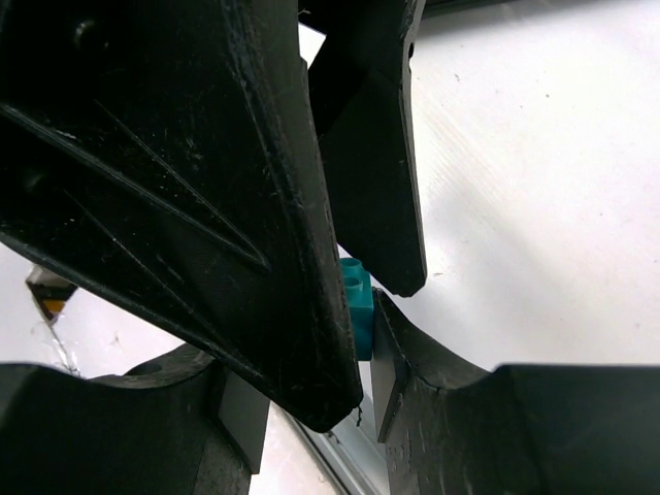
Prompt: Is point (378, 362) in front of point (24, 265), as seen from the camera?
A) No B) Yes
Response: B) Yes

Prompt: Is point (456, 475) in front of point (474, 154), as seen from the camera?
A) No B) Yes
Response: B) Yes

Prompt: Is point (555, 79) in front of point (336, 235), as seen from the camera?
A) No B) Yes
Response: A) No

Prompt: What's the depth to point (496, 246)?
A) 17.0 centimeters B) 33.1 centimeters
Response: B) 33.1 centimeters

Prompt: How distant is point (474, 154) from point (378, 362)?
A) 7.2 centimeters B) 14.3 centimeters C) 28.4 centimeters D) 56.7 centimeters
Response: C) 28.4 centimeters

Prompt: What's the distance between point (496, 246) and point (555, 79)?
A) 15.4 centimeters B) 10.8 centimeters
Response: A) 15.4 centimeters

